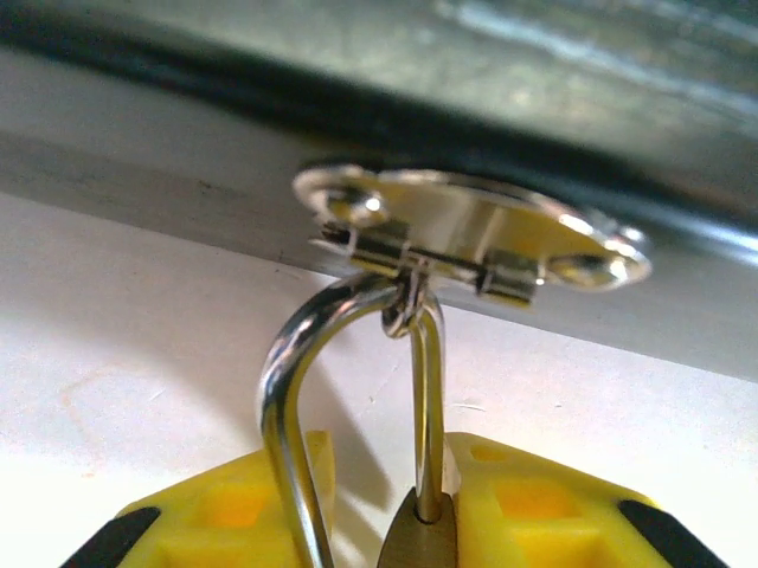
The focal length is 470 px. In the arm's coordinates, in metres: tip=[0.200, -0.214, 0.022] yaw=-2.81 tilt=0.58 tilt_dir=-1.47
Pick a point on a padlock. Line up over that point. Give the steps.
Padlock: pixel (417, 540)
Where the gripper would land: (380, 444)
Offset right in the image ≈ 0.003 m
Offset up in the image ≈ -0.010 m
Image right, in the arm's axes = (cos(yaw), sin(yaw)) = (cos(-2.81), sin(-2.81)) = (-0.946, -0.326)
Image up, in the arm's axes = (-sin(yaw), cos(yaw)) = (0.326, -0.946)
Move = offset right · image right + offset up · image up = 0.003 · (-0.946, -0.326) + (-0.010) · (0.326, -0.946) = (-0.006, 0.008) m
New position = tip + move = (0.200, -0.214) + (-0.006, 0.008) = (0.194, -0.206) m
Distance to move = √((-0.006)² + 0.008²) = 0.010 m
Lined up before moving (within 0.02 m)? 0.010 < 0.02, so yes
